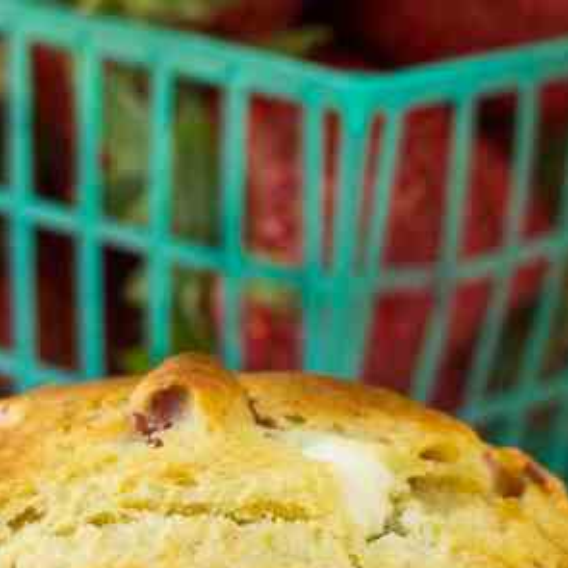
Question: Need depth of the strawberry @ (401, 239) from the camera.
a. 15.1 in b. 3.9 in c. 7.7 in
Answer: a

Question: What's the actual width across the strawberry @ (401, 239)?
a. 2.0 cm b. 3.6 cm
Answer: b

